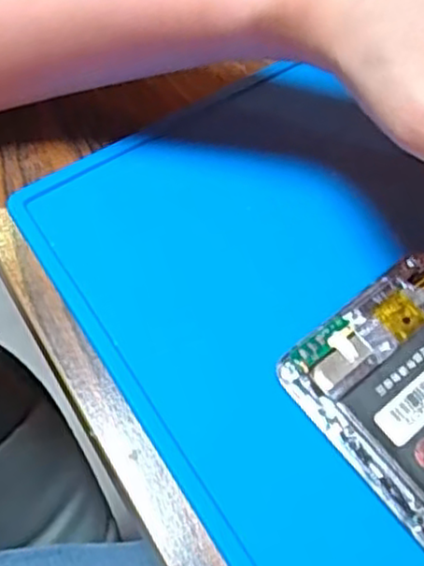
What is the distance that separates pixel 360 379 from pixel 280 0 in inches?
4.65

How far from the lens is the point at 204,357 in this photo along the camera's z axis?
0.227 m

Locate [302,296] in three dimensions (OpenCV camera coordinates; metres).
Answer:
(0.030, 0.003, 0.238)

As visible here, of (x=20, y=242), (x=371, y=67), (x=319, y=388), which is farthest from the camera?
(x=20, y=242)

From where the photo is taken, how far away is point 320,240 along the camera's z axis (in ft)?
0.818

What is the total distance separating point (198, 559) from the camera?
0.672 ft

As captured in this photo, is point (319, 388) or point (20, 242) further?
point (20, 242)

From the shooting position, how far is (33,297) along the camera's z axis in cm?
24.0

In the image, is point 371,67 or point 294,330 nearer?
point 371,67

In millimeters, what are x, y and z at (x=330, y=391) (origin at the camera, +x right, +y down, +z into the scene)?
(36, 31, 219)

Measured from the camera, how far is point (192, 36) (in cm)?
21.5

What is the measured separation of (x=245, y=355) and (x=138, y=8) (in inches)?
4.57

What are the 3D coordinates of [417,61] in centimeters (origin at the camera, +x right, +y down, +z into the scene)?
(5.4, -5.8, 17.5)

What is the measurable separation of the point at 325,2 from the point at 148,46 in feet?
0.209

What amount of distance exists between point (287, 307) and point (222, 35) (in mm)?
92

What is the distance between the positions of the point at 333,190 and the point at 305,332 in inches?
2.41

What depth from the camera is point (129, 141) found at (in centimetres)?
26.7

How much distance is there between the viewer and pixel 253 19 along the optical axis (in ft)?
0.665

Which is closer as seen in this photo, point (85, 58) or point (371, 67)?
point (371, 67)

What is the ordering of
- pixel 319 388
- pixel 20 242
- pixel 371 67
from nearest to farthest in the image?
pixel 371 67, pixel 319 388, pixel 20 242

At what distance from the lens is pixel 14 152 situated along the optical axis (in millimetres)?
268

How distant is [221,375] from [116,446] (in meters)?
0.038

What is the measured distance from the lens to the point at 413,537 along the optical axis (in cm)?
20.3
